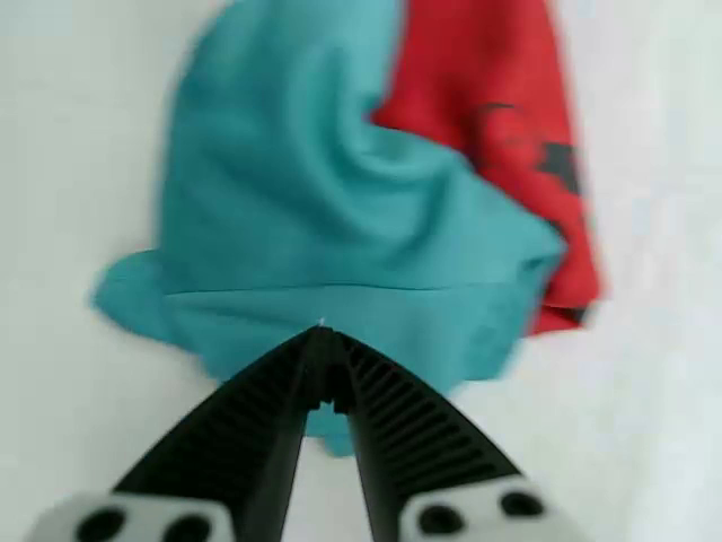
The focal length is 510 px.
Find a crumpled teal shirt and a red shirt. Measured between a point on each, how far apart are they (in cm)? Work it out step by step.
Crumpled teal shirt: pixel (328, 216), depth ≈ 19.4 cm
Red shirt: pixel (484, 113), depth ≈ 19.3 cm
Gap in the image plane ≈ 7.0 cm
Depth gap = 19.4 − 19.3 = 0.1 cm
Total distance = √(gap in the image plane² + depth gap²) = √(7.0² + 0.1²) = 7.0 cm
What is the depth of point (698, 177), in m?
0.184
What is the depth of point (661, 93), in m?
0.187
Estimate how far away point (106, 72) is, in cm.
24.1
